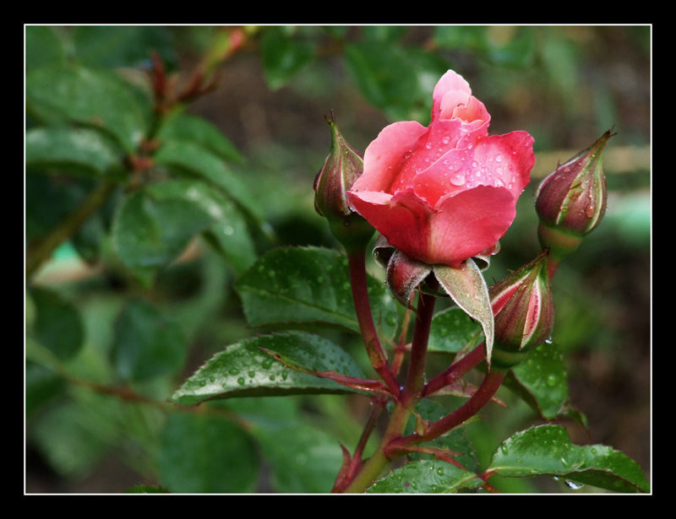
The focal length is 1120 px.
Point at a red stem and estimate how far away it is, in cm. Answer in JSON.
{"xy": [367, 320], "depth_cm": 40.2}
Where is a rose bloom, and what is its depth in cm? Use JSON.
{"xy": [444, 180], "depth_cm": 35.7}
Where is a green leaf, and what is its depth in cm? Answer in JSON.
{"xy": [269, 370], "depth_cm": 40.3}
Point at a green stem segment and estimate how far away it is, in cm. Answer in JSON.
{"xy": [402, 402], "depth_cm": 39.7}
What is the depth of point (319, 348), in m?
0.414
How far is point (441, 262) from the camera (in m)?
0.364
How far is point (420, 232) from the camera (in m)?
0.360
